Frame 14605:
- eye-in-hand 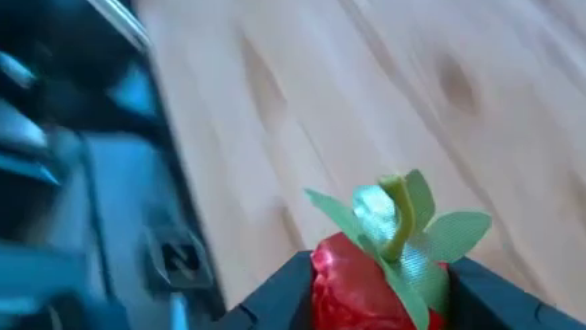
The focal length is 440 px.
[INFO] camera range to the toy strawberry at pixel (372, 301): 87 mm.
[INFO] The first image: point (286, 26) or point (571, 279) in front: Point (571, 279).
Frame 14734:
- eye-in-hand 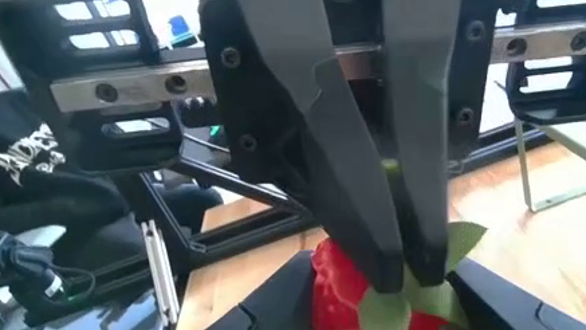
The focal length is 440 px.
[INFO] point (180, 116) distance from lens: 146 mm.
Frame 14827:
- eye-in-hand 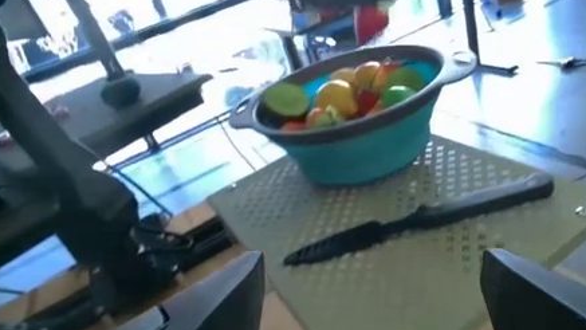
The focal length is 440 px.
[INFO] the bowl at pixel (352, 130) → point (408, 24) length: 3762 mm.
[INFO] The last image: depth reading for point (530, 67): 2820 mm.
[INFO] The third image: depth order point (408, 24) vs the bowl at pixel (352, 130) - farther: Point (408, 24).
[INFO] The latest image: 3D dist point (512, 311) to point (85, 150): 590 mm.
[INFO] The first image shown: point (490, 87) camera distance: 254 mm.
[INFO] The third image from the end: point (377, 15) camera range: 325 mm.
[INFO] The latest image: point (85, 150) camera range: 586 mm.
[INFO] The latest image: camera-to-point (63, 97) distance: 1301 mm.
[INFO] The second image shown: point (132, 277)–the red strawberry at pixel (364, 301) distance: 705 mm.
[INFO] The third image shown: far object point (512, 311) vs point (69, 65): Point (69, 65).
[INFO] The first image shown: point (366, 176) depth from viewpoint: 297 mm.
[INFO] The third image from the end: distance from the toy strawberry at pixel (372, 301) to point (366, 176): 214 mm.
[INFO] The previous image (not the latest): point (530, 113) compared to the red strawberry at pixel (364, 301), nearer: The red strawberry at pixel (364, 301).
